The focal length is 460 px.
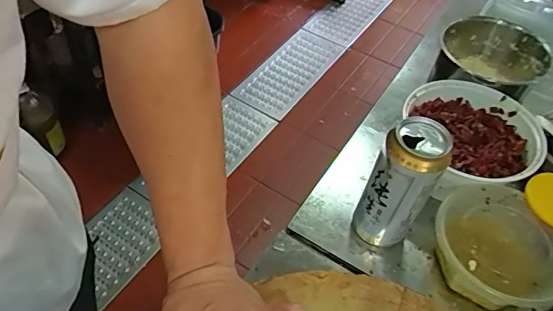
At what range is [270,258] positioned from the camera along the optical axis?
1.807ft

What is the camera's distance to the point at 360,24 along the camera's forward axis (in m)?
2.332

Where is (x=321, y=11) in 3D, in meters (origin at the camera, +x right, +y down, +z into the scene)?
(0.228, -0.731, 2.383)

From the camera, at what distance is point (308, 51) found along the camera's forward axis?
215.1cm

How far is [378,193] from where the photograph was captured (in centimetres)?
50.0

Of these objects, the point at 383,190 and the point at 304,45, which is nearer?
the point at 383,190

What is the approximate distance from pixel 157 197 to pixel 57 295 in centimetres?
20.6

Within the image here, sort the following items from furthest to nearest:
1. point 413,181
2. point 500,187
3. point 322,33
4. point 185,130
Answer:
point 322,33
point 500,187
point 413,181
point 185,130

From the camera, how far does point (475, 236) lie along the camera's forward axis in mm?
514

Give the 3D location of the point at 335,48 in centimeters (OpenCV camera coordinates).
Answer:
(27.2, -49.4, 217.2)

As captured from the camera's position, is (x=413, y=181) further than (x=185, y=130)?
Yes

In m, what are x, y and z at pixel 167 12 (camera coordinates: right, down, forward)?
(-0.076, -0.100, 0.319)

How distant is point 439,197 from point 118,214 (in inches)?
45.10

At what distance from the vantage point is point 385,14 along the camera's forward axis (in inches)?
94.55

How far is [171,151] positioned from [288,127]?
4.748 feet

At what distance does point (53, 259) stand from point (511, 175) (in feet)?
1.717

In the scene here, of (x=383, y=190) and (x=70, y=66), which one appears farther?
(x=70, y=66)

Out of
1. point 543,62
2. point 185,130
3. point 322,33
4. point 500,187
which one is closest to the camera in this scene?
point 185,130

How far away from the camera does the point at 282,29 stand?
2249mm

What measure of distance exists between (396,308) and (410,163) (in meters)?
0.142

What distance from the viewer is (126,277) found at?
4.479ft

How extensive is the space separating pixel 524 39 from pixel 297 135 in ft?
3.652

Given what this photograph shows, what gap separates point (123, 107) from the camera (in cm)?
37.7
